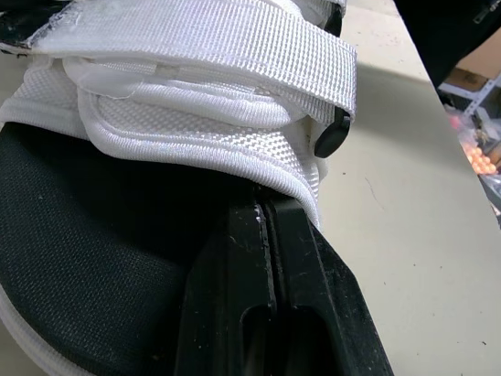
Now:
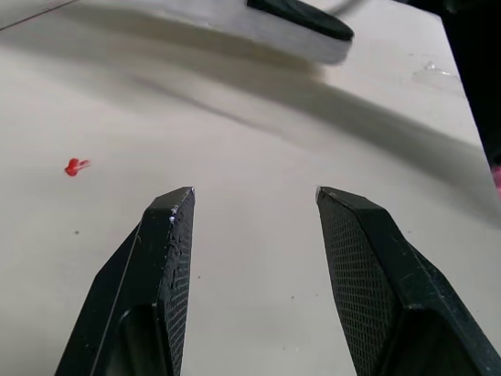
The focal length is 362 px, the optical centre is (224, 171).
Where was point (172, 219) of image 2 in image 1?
on the gripper
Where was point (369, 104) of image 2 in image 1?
hidden
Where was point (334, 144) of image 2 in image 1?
hidden
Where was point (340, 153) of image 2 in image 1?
hidden
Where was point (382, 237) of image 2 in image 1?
on the gripper
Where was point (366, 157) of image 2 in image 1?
hidden
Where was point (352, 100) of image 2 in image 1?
hidden
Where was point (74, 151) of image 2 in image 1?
out of view
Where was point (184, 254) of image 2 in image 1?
on the gripper
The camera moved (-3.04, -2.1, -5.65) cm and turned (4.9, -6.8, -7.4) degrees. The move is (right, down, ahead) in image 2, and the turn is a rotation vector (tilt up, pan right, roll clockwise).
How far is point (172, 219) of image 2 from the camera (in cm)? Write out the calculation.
Match in image 1: it moves with the camera, so can't triangulate
Depth by eye ≈ 7.2 cm
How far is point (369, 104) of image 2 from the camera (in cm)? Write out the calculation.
Match in image 1: hidden, so can't triangulate
Depth by eye ≈ 30.8 cm
